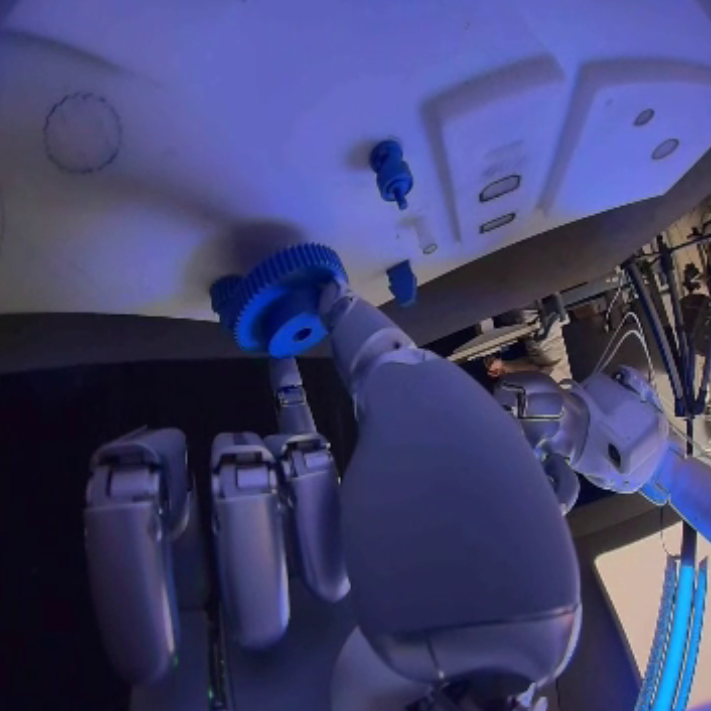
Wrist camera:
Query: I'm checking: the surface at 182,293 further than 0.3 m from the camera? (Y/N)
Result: N
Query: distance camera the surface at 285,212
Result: Roughly 0.116 m from the viewpoint.
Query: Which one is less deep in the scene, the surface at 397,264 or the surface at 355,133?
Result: The surface at 355,133 sits closer.
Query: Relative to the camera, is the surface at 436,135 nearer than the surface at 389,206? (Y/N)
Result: Y
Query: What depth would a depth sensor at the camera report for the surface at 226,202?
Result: I'd estimate 0.096 m.
